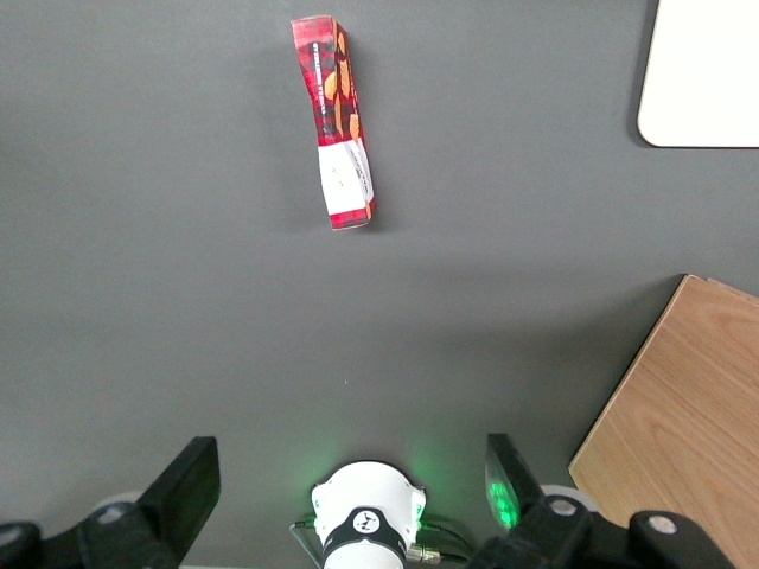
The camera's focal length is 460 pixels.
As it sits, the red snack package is 11 centimeters tall.
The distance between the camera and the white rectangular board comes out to 54 centimeters.
